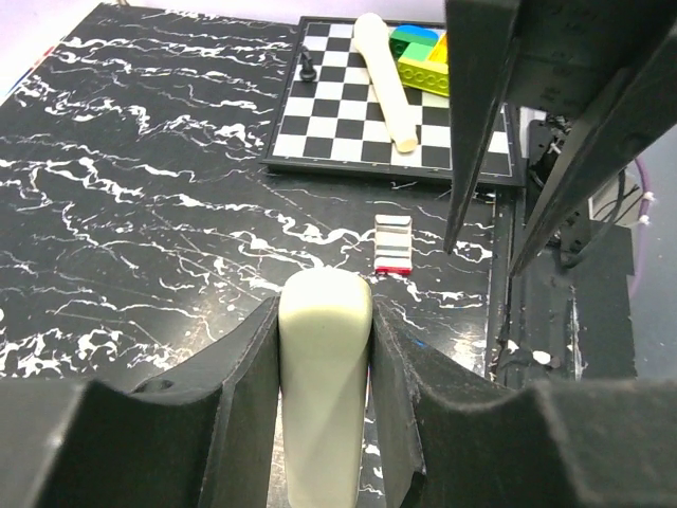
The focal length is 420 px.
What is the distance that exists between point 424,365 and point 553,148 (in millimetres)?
454

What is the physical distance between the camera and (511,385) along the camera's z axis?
38.6 centimetres

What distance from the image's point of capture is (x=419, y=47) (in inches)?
21.88

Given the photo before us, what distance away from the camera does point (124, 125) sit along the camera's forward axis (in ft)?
1.87

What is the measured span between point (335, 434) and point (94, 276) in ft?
1.34

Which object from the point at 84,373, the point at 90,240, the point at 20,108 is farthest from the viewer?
the point at 20,108

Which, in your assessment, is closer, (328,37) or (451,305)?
(451,305)

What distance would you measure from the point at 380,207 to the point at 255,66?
324 mm

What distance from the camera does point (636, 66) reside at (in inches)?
4.73

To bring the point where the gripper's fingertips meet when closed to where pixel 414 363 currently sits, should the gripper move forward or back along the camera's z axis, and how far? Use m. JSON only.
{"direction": "back", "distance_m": 0.063}

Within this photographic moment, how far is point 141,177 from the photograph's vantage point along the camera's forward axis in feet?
1.71

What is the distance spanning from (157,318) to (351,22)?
52.8 cm

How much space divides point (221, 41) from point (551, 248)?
579mm

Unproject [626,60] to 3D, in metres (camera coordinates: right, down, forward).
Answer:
(0.098, -0.065, 0.135)

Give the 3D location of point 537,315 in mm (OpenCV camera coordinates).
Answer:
(212, 60, 421)

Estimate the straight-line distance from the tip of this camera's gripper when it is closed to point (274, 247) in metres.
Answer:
0.32

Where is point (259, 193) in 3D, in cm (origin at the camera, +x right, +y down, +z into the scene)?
(-8.6, -7.8, 50.4)

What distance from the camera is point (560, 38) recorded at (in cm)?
13.7

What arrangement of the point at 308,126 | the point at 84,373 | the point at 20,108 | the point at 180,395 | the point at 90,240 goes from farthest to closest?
the point at 20,108 > the point at 308,126 > the point at 90,240 > the point at 84,373 > the point at 180,395

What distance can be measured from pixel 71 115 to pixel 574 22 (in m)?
0.65

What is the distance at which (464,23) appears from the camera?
0.410 ft

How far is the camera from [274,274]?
1.466 ft

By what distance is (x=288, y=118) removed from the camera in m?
0.54

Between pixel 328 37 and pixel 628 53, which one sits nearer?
pixel 628 53

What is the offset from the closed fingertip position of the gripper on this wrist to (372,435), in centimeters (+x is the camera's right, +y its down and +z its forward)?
(3.9, 13.9, 21.5)

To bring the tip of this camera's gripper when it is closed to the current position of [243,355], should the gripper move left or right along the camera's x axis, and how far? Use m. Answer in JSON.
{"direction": "left", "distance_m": 0.017}

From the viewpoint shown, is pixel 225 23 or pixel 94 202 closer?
pixel 94 202
